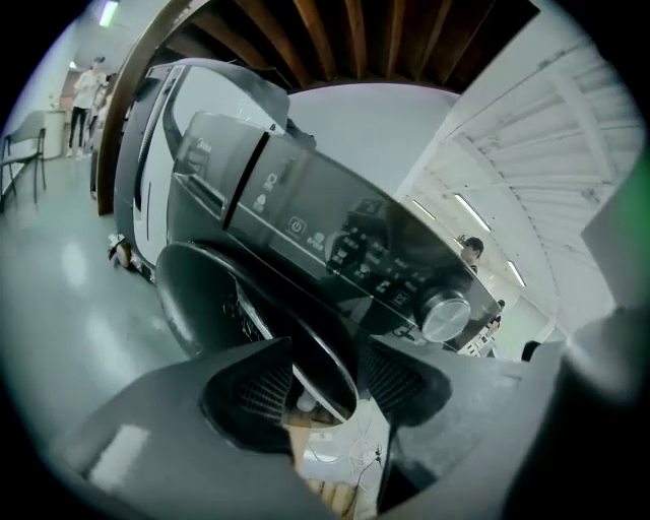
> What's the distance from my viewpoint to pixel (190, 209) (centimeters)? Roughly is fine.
18 centimeters
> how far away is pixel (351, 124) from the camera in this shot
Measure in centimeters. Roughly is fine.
110 centimeters
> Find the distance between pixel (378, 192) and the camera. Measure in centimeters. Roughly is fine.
13 centimeters
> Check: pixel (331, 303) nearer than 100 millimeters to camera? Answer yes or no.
no
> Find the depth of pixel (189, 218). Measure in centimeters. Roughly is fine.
19 centimeters
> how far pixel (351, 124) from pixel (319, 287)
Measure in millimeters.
1580 millimeters
